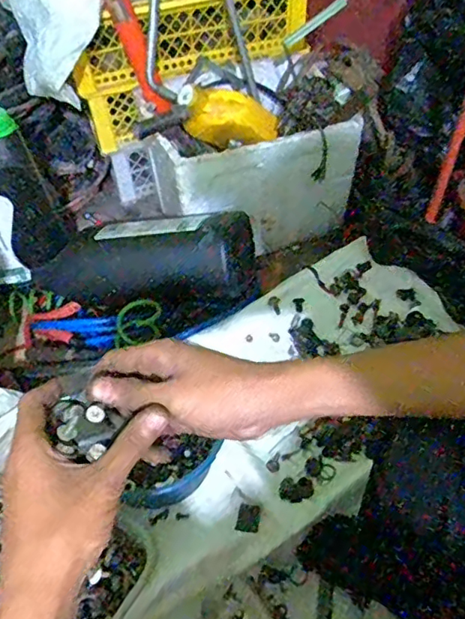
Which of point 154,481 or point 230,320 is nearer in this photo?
point 154,481

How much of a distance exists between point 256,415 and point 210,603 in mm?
486

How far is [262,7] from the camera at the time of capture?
3.090ft

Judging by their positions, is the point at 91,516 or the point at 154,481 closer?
the point at 91,516

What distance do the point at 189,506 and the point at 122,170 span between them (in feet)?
2.378

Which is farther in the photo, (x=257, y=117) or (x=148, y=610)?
(x=257, y=117)

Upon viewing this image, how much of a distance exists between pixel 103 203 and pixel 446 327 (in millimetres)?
730

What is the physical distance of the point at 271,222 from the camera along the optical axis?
98.2cm

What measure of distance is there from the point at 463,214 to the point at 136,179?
65.4 cm

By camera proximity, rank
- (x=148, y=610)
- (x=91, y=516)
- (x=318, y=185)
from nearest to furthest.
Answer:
(x=91, y=516)
(x=148, y=610)
(x=318, y=185)

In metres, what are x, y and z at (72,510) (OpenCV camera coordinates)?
(-0.088, 0.112, 0.311)

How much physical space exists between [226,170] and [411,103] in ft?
1.172

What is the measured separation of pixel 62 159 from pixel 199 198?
0.328 m

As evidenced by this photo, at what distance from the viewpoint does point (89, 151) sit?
1099 millimetres

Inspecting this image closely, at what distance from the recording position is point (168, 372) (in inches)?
14.21

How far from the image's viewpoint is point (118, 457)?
1.086 ft

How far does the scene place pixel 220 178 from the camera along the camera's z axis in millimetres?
896

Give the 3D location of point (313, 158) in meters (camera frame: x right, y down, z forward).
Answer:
(0.136, -0.253, 0.896)

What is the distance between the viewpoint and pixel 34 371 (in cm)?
87.6

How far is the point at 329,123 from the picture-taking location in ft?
2.941

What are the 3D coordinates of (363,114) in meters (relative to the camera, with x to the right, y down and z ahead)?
(0.222, -0.330, 0.896)

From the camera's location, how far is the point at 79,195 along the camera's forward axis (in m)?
1.118

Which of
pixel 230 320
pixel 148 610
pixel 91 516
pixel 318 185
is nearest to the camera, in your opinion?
pixel 91 516
